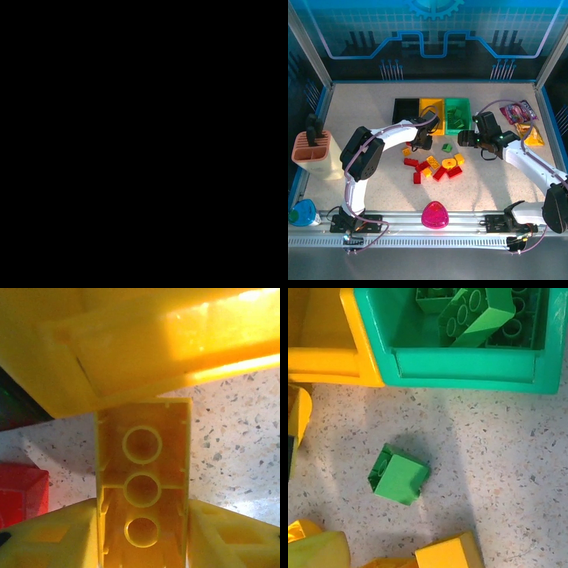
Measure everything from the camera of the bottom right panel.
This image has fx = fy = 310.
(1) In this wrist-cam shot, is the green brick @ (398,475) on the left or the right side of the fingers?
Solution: left
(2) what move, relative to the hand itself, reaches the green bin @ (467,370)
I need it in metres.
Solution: 0.00 to the left; 0.02 up; 0.13 forward
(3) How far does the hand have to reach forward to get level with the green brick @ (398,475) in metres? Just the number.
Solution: 0.11
